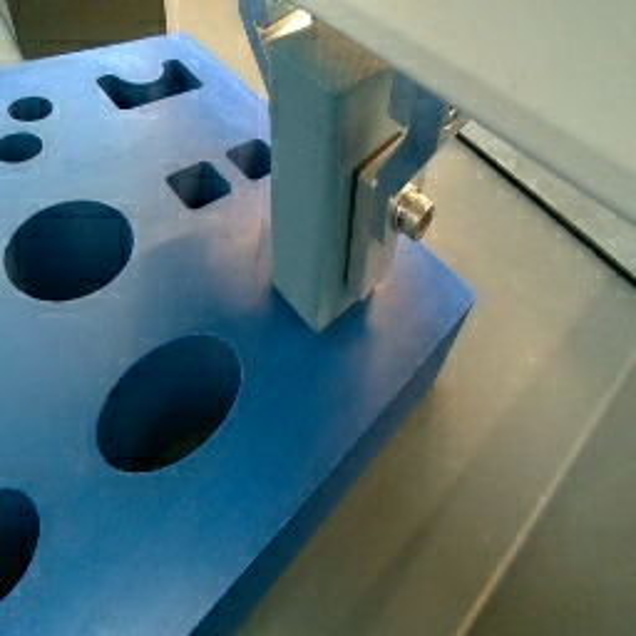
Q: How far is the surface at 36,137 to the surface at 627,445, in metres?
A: 0.315 m
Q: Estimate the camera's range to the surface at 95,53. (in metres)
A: 0.225 m
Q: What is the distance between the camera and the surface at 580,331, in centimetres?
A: 24.2 cm
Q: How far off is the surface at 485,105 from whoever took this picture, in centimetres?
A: 6.7 cm
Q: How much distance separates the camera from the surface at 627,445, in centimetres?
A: 20.1 cm
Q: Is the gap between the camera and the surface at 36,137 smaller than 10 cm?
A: No
